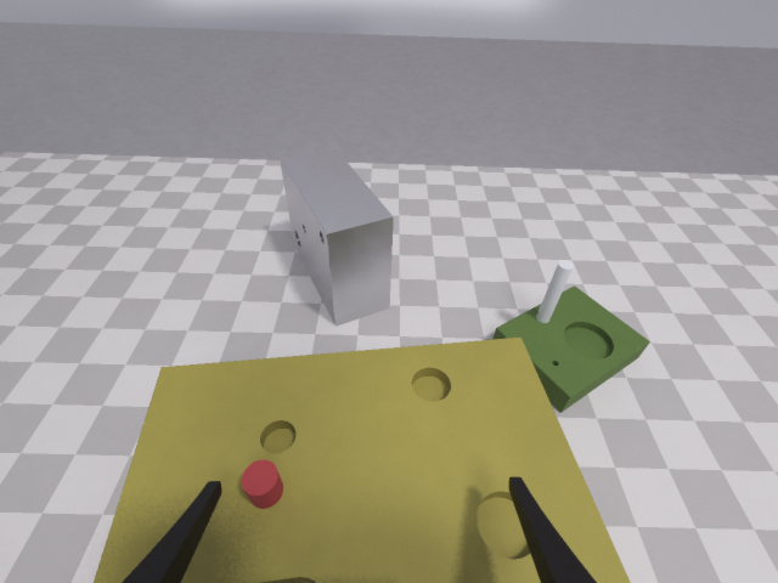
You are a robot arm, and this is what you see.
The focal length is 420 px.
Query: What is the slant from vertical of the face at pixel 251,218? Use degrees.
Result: 90
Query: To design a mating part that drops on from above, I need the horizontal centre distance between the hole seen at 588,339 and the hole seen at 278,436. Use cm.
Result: 20.4
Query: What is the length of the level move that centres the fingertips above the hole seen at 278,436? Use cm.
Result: 5.1
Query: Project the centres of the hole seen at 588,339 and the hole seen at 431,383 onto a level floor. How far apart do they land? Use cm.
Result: 12.6
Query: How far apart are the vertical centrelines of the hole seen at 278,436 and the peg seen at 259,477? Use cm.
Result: 2.4
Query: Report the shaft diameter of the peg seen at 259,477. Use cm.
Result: 1.4
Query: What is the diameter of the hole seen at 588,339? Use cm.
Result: 3.2
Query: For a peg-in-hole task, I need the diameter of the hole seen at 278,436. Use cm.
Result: 1.6
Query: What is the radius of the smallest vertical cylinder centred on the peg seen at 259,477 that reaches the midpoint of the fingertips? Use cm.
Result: 4.2
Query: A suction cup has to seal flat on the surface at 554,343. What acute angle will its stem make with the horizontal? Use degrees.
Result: 90
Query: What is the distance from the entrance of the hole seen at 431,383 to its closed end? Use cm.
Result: 0.8
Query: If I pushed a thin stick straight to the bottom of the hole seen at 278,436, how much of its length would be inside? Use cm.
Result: 0.8
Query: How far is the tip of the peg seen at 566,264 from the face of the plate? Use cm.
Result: 5.0
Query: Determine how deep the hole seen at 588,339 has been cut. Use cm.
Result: 0.6
